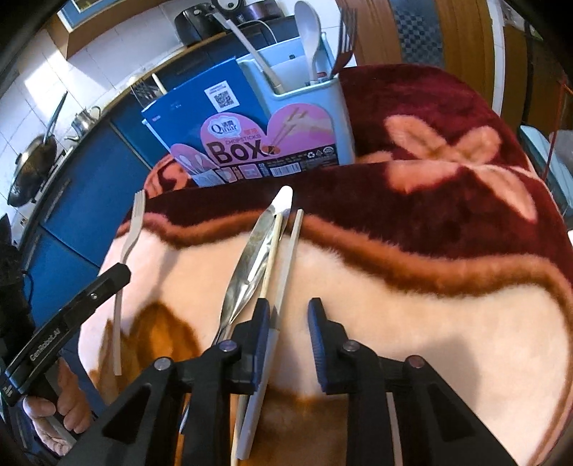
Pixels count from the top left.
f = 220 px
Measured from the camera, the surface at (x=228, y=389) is 2.6 in away.
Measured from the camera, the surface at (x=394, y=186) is 5.7 in away.
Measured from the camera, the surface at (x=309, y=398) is 3.8 in away.
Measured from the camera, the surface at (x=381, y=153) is 7.4 in away.
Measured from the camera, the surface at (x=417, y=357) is 2.7 in away.
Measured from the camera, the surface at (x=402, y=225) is 5.0 in away.
